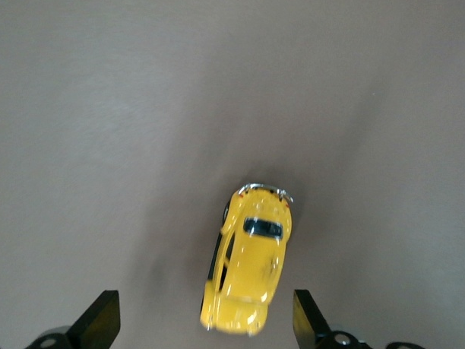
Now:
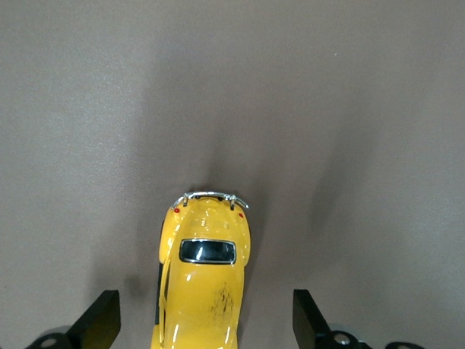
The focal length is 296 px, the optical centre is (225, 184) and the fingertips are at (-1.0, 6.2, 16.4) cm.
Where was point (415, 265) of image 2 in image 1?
[412, 267]
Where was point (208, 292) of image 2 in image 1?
[261, 256]
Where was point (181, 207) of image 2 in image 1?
[244, 193]
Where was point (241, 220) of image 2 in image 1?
[287, 209]
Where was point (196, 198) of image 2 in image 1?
[255, 189]
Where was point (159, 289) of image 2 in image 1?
[216, 254]
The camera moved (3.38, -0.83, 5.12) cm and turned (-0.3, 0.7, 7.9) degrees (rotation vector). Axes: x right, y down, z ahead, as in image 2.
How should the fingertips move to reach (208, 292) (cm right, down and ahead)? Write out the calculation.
In image 1: (261, 256)
Lens distortion: small
Corrected for the turn = (261, 256) rotated by (0.3, -0.7, -7.9) degrees = (267, 249)
Disparity in x = 267 - 208 = 59 px
Pixels from centre = 267 - 225 = 42 px
Depth = (focal length × move right - pixels from centre × move ahead) / disparity = (296 × 3.38 - 42 × 5.12) / 59 = (1000.48 - 215.04) / 59 = 785.44 / 59 = 13.3 cm
Right of the camera = (x - centre x) × depth / focal length = (208 - 225) × 13.3 / 296 = -0.8 cm
Down from the camera = (y - centre y) × depth / focal length = (292 - 184) × 13.3 / 296 = 4.9 cm
From the fingertips = (right, down, depth) - fingertips = (-0.8, 4.9, 13.3) - (-1.0, 6.2, 16.4) = (0.2, -1.3, -3.1) cm
Would closing now pinch that exact spot? maybe
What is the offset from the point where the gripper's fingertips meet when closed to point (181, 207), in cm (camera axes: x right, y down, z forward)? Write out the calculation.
In image 1: (244, 193)
Lens distortion: small
Corrected for the turn = (244, 193) rotated by (0.3, -0.7, -7.9) degrees = (241, 189)
Disparity in x = 241 - 181 = 60 px
Pixels from centre = 241 - 225 = 16 px
Depth = (focal length × move right - pixels from centre × move ahead) / disparity = (296 × 3.38 - 16 × 5.12) / 60 = (1000.48 - 81.92) / 60 = 918.56 / 60 = 15.3 cm
Right of the camera = (x - centre x) × depth / focal length = (181 - 225) × 15.3 / 296 = -2.3 cm
Down from the camera = (y - centre y) × depth / focal length = (207 - 184) × 15.3 / 296 = 1.2 cm
From the fingertips = (right, down, depth) - fingertips = (-2.3, 1.2, 15.3) - (-1.0, 6.2, 16.4) = (-1.3, -5.0, -1.1) cm
Would closing now pinch that exact spot? no
